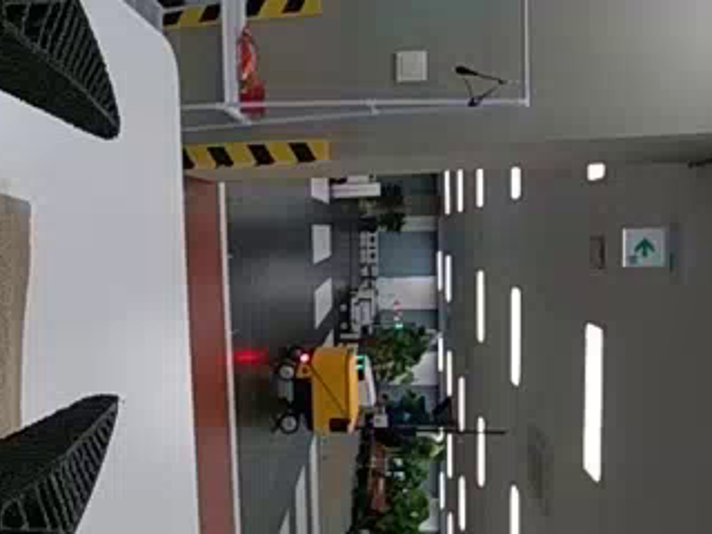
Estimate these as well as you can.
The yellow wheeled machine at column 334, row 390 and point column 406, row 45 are 3194 millimetres apart.
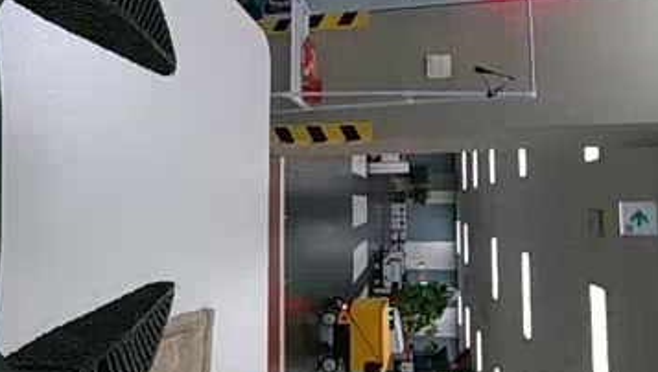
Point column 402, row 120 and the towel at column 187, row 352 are 1868 millimetres apart.
